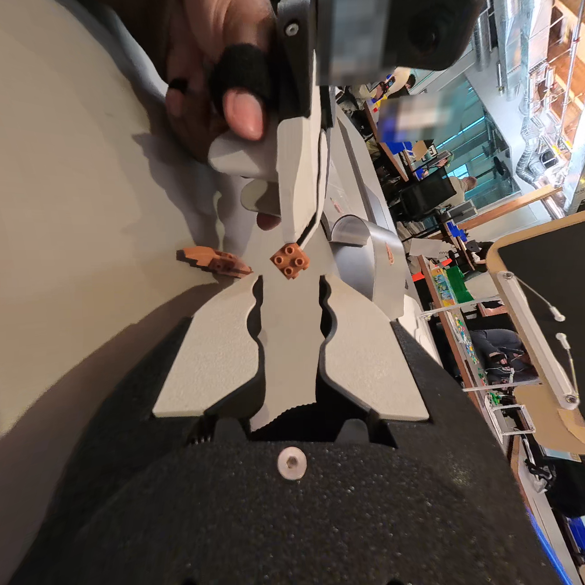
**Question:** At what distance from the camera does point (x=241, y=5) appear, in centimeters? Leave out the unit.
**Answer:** 12.4

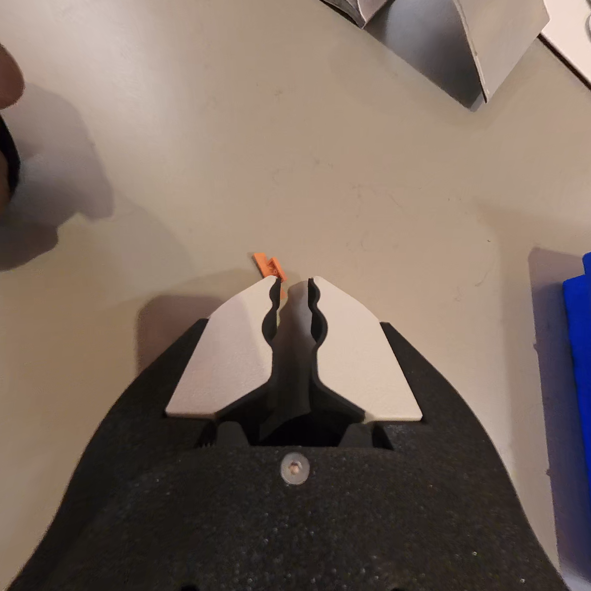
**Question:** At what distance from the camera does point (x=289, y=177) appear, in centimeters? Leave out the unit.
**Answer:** 17.2

